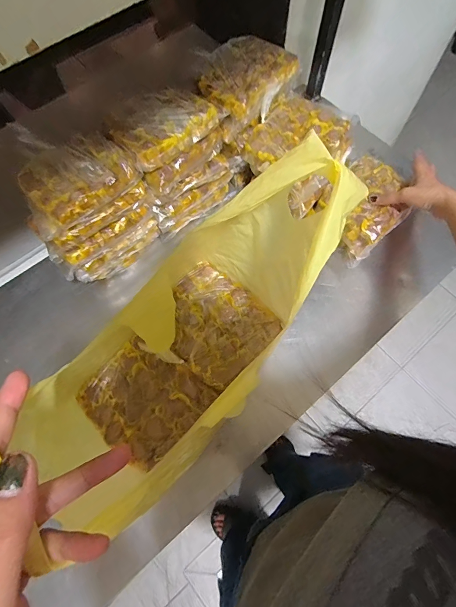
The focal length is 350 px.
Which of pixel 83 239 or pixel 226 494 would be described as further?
pixel 226 494

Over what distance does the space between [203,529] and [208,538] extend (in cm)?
3.0

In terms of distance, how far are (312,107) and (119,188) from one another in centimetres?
33.4

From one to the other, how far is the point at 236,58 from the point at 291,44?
0.211 meters

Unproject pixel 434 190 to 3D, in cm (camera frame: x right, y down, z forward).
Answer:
(29.0, -15.8, 49.0)

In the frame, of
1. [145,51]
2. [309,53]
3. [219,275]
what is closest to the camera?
[219,275]

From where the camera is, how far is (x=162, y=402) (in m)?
0.397

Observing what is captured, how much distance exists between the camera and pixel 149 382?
40.4cm

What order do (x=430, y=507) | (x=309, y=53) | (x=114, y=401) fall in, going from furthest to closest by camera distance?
(x=309, y=53)
(x=114, y=401)
(x=430, y=507)

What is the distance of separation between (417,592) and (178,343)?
30.9 cm

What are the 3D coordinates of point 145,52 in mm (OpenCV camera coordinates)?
(-176, -539, 748)

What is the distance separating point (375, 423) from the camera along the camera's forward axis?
1.256m

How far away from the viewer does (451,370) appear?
1263 millimetres

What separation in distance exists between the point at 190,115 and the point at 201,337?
1.055 feet

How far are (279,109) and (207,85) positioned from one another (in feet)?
0.391

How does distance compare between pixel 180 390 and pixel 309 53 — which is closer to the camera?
pixel 180 390

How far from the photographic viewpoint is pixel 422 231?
2.170ft

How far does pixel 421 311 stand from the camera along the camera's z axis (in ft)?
4.304

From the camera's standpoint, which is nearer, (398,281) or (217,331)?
(217,331)

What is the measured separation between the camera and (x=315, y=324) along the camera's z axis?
1.867ft

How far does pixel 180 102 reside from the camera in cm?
51.8

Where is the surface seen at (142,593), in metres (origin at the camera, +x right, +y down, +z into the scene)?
(-0.256, 0.873, 1.049)

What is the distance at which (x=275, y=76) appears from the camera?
53.6 centimetres
